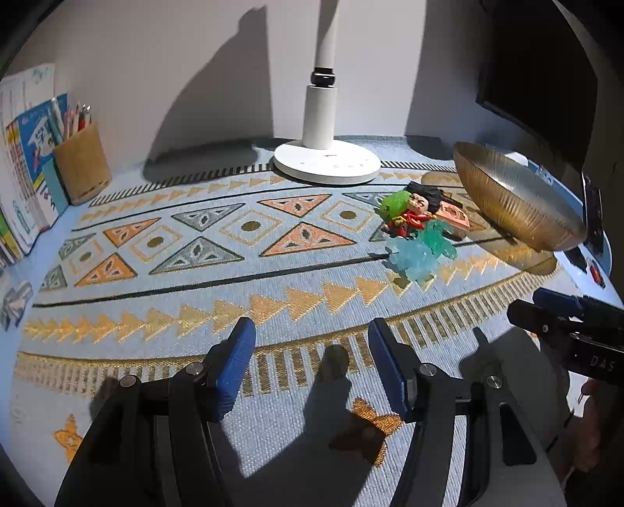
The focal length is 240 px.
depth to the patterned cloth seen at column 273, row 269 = 18.5 centimetres
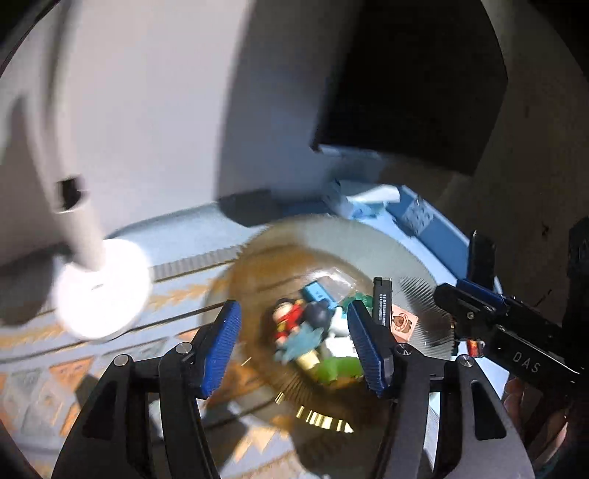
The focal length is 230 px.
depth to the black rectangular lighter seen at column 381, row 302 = 24.6 centimetres
